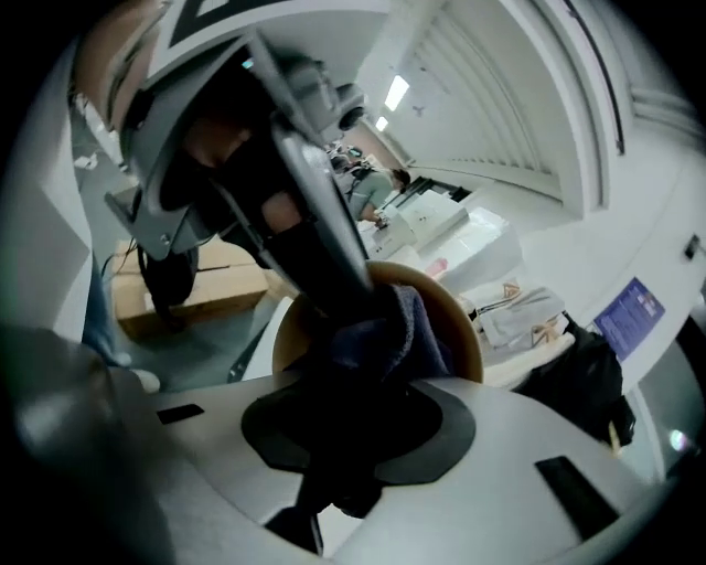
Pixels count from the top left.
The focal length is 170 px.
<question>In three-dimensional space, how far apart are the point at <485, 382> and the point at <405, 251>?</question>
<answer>Just about 108.6 centimetres.</answer>
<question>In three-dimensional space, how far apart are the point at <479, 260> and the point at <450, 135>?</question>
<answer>Just about 242.3 centimetres.</answer>
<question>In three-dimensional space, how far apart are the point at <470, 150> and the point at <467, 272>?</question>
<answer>Just about 224.5 centimetres.</answer>
